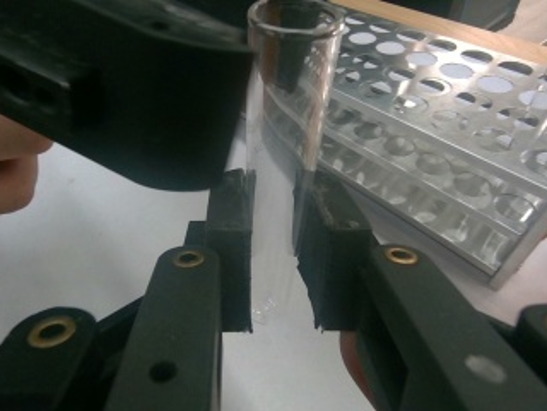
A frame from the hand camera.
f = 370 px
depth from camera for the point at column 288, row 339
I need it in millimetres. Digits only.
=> 198
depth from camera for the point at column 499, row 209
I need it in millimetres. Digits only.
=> 194
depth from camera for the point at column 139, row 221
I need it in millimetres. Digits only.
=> 257
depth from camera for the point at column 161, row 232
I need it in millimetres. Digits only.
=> 250
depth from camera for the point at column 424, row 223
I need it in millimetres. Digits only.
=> 236
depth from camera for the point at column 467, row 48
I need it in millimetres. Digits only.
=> 250
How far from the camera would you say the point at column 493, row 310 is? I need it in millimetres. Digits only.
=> 208
